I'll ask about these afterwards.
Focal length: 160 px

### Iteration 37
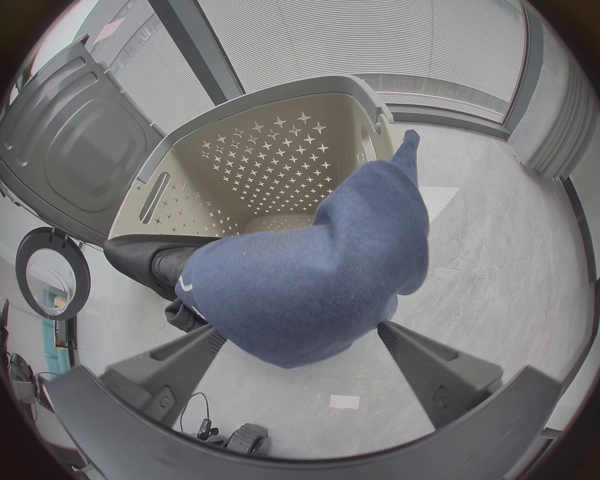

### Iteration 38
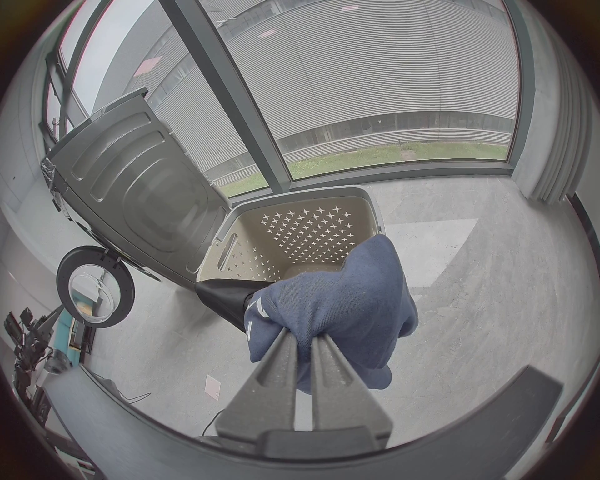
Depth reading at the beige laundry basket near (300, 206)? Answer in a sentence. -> The depth is 0.392 meters.
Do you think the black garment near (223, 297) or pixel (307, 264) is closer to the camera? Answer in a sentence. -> I'd say the black garment near (223, 297).
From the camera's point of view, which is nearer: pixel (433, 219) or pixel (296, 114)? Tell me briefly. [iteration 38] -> Going with pixel (433, 219).
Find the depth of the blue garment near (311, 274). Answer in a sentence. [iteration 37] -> That's 0.056 meters.
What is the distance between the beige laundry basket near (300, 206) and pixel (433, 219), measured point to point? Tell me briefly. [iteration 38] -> Estimated: 0.588 meters.
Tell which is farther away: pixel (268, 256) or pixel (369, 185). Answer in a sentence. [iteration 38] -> Pixel (369, 185) lies farther out.
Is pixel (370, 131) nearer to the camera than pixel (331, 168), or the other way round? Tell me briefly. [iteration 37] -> Pixel (370, 131).
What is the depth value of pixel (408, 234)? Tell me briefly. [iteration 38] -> Roughly 0.573 meters from the viewpoint.
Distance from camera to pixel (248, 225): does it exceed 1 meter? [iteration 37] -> no
